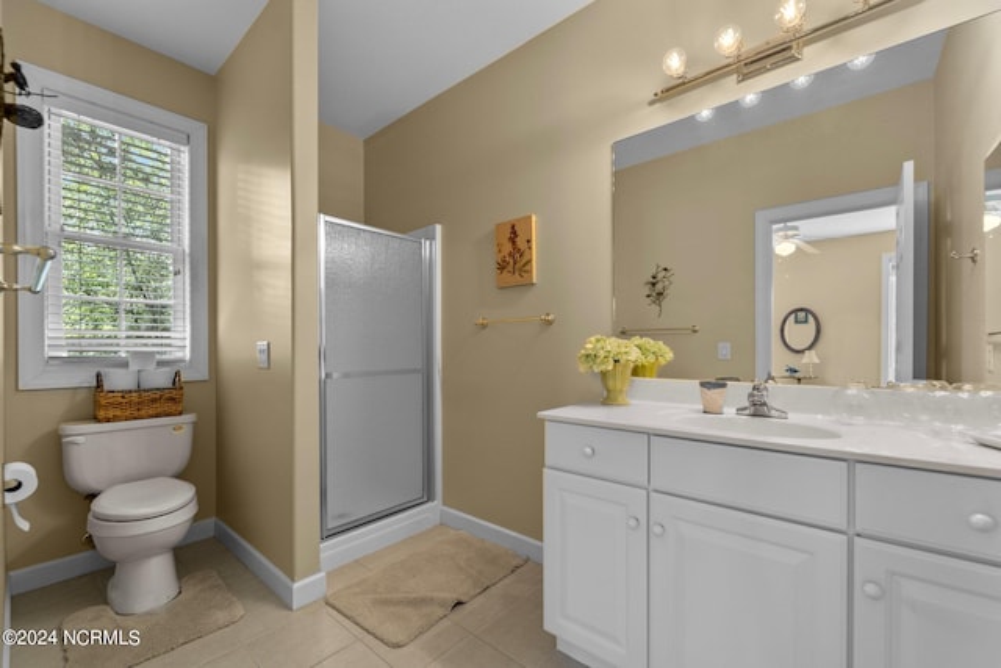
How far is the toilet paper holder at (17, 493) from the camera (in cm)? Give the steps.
Opposite edges: (21, 461), (21, 530)
Physical size ≈ 21.5 cm
Apparent size = 530 − 461 = 69 px
Focal length ≈ 430 px
Depth = focal length × physical size ÷ apparent size = 430 × 21.5 ÷ 69 = 134.0 cm
